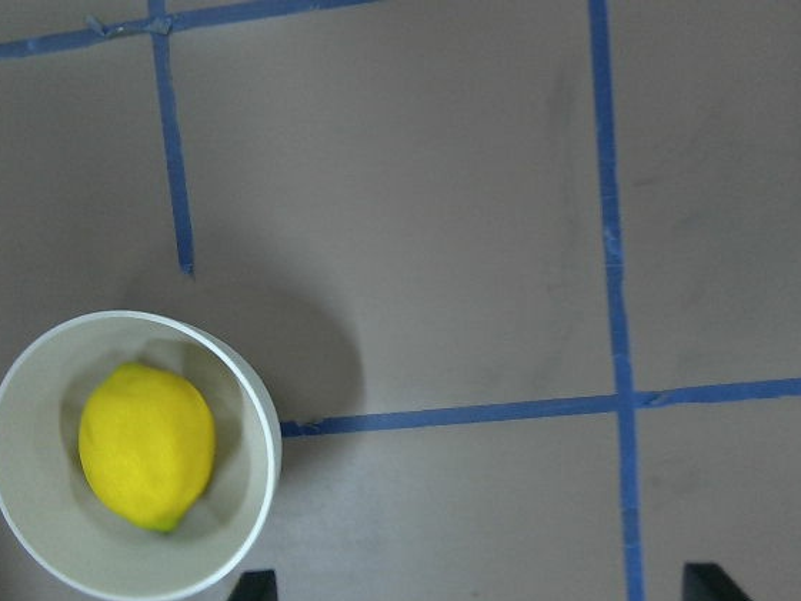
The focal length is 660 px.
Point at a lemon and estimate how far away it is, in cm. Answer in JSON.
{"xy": [146, 434], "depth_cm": 34.4}
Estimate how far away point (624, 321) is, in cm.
37.0
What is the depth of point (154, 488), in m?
0.347
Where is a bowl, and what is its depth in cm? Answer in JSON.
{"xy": [114, 560], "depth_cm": 36.0}
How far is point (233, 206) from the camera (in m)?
0.383
